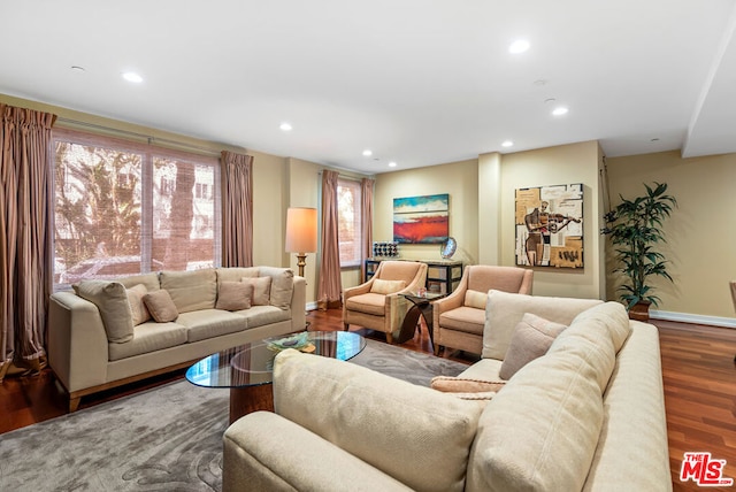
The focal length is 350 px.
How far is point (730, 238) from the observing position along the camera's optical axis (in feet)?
15.3

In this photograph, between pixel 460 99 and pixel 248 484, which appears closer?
pixel 248 484

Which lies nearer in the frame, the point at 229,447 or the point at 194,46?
the point at 229,447

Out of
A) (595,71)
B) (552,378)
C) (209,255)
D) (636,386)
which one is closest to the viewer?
(552,378)

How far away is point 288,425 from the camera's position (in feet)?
3.37

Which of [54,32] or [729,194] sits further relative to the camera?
[729,194]

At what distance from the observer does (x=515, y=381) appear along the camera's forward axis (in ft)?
3.25

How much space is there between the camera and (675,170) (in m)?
4.98

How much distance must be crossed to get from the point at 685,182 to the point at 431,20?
5024mm

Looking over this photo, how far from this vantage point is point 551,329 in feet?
6.00

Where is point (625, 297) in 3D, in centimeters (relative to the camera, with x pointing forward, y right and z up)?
(504, 370, -74)

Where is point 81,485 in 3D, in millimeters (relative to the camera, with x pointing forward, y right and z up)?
(1724, -1412, -1180)

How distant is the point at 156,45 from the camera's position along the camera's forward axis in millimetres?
2303

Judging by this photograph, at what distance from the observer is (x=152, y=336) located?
9.40ft

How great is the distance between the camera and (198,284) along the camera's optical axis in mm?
3760

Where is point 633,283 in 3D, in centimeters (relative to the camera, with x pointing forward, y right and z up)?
(515, 390, -55)

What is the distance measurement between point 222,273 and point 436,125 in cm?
296

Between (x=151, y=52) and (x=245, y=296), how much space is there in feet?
7.69

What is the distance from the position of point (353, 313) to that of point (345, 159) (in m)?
2.52

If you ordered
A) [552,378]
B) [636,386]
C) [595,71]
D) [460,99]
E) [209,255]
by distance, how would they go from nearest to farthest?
[552,378] → [636,386] → [595,71] → [460,99] → [209,255]

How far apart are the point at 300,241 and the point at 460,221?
2.84 meters

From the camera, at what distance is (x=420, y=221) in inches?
243

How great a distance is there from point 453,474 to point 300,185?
199 inches
